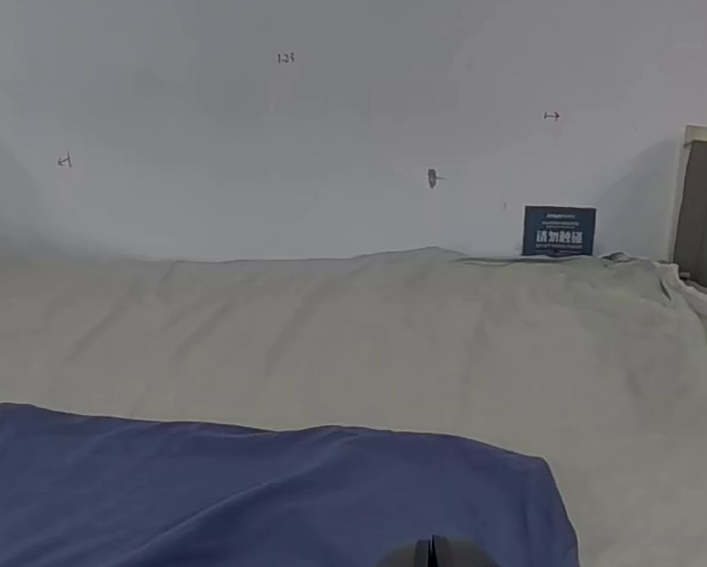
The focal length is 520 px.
* **deeper object, point (x=63, y=449) vs point (x=497, y=22):** point (x=497, y=22)
* **distance between point (x=359, y=380) and point (x=497, y=22) (cm):** 87.0
* **distance between point (x=63, y=449) and point (x=47, y=91) (cm):** 111.4
* **point (x=92, y=485) → point (x=579, y=60) length (cm):** 120.3
* **closer to camera (point (x=359, y=380) vs point (x=433, y=11)):** point (x=359, y=380)
* **point (x=579, y=60) z-depth (cm):** 105.1
